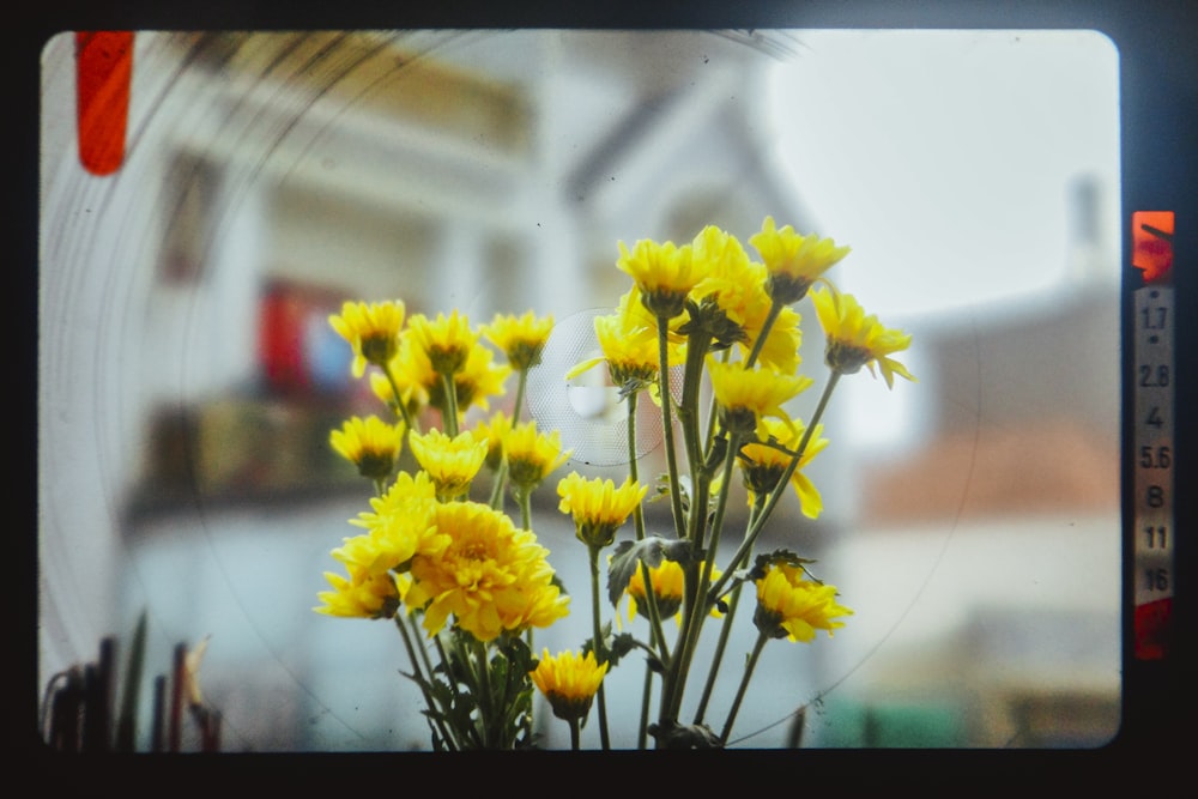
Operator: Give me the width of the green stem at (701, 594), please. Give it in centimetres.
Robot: Somewhere near 0.4 cm.
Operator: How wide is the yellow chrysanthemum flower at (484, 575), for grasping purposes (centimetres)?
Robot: About 6.2 cm, judging by the image.
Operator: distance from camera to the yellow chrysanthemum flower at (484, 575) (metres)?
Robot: Looks like 0.438 m.
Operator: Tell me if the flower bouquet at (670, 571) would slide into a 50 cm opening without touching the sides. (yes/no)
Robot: yes
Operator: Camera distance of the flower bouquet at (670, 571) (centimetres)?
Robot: Maybe 48.4 cm.
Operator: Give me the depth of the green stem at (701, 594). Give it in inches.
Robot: That's 18.5 in.
